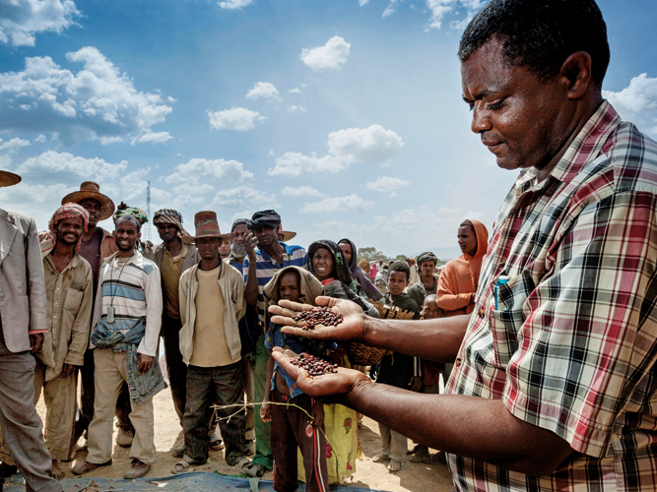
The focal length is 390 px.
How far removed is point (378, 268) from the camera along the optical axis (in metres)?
16.7

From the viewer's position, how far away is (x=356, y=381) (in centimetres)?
130

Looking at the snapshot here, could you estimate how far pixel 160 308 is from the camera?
180 inches

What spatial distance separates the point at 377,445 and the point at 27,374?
4254 mm

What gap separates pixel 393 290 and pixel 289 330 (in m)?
4.02

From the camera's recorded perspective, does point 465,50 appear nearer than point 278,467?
Yes

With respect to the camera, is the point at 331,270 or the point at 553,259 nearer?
the point at 553,259

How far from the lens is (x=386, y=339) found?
175 cm

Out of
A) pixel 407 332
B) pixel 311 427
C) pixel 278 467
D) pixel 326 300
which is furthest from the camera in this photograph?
pixel 278 467

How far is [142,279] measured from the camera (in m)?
4.54

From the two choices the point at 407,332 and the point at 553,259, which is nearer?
the point at 553,259

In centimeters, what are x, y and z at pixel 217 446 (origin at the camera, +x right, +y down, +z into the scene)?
(-150, 270, 514)

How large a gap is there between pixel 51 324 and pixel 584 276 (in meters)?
5.07

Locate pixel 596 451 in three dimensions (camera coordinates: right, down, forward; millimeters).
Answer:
(574, 442, 847)

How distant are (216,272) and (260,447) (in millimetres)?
2117

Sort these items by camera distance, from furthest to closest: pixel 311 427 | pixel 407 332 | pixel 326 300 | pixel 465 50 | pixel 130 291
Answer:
pixel 130 291 > pixel 311 427 > pixel 326 300 > pixel 407 332 > pixel 465 50

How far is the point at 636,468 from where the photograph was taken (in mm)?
996

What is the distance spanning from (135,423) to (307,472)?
7.51ft

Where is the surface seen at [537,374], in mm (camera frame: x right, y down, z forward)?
(479, 296, 903)

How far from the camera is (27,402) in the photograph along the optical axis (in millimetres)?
3582

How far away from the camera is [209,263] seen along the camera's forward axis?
479cm

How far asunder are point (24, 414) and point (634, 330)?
4.69 m

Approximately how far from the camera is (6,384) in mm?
3524
